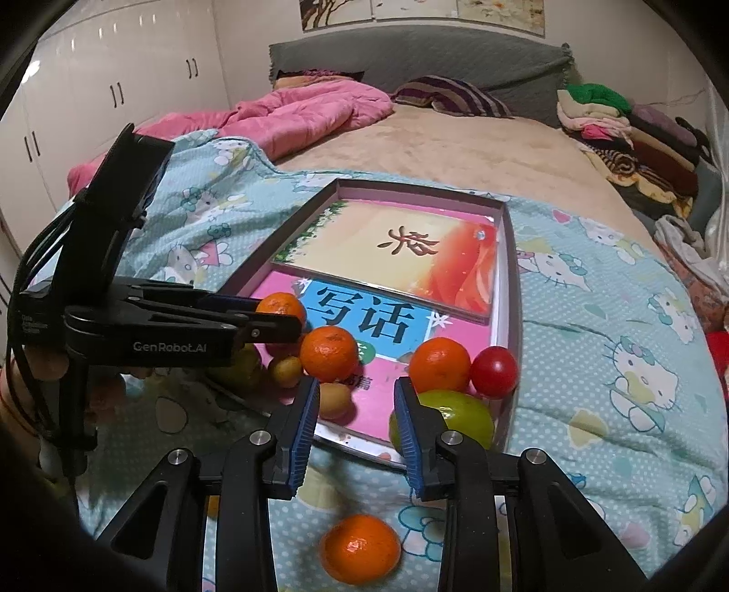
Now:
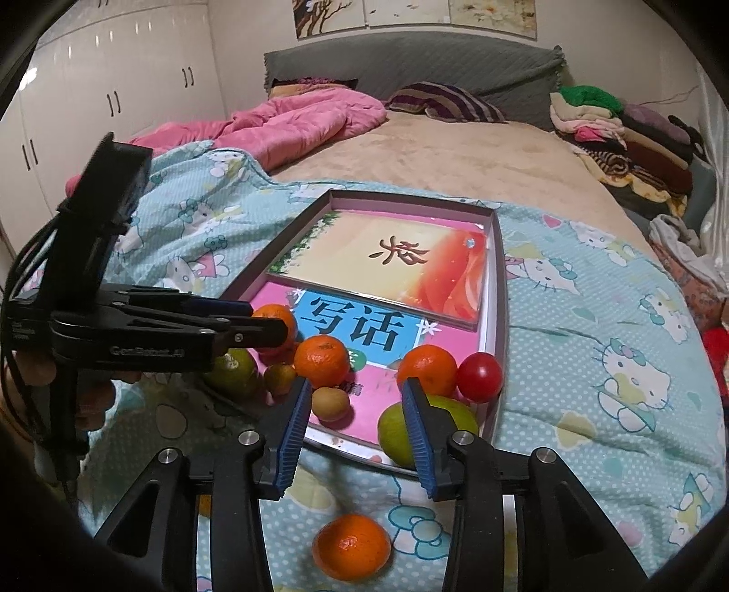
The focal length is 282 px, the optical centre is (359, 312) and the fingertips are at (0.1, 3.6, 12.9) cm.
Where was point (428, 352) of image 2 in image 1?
[442, 345]
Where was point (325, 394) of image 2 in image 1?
[329, 388]
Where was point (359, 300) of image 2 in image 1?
[368, 291]
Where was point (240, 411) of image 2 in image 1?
[243, 405]
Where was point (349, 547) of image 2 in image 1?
[358, 550]
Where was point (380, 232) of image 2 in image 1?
[389, 222]
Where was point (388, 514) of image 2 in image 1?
[398, 515]
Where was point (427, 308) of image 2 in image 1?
[438, 299]
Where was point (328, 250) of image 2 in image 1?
[336, 239]
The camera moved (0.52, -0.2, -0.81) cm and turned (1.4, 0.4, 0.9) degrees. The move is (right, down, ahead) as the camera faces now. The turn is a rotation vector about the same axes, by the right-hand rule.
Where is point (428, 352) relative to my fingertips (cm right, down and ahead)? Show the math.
Same point in image 1: (442, 345)
Lens distortion: small
Without the rotation = (442, 345) rotated by (-1.4, -0.4, -0.9) degrees = (441, 351)
Disparity in x = 441 - 428 = 13 px
Pixels from centre = 441 - 359 = 82 px
Depth = (focal length * move right - pixels from centre * move ahead) / disparity = (282 * 0.52 - 82 * (-0.81)) / 13 = (146.64 - (-66.42)) / 13 = 213.06 / 13 = 16.4 cm
Right of the camera: about 4.2 cm
Down from the camera: about 2.4 cm
From the fingertips = (right, down, depth) - fingertips = (4.2, 2.4, 16.4) - (0.1, 3.6, 12.9) = (4.1, -1.2, 3.5) cm
Between the fingers? no
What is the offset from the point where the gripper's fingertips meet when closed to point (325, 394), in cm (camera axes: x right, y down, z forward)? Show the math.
Same point in image 1: (329, 388)
Lens distortion: small
Without the rotation = (329, 388) rotated by (-1.4, -0.4, -0.9) degrees = (328, 396)
Disparity in x = 328 - 325 = 3 px, too small to triangulate
Depth: about 16.6 cm
Right of the camera: about -2.0 cm
Down from the camera: about 5.0 cm
From the fingertips = (right, down, depth) - fingertips = (-2.0, 5.0, 16.6) - (0.1, 3.6, 12.9) = (-2.1, 1.4, 3.7) cm
Between the fingers? no
